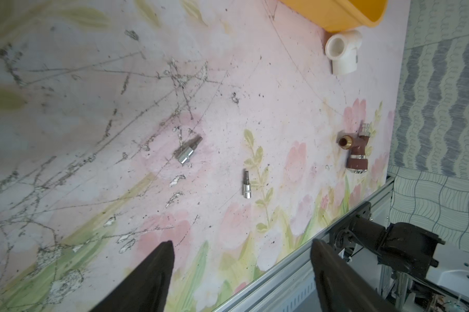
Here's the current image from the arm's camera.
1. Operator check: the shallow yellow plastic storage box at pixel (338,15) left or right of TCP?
I'd say right.
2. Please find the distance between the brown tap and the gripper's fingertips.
approx 37.3 centimeters
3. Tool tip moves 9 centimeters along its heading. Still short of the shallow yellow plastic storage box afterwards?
Yes
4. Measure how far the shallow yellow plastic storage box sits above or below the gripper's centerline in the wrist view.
I'd say 13.3 centimeters up.
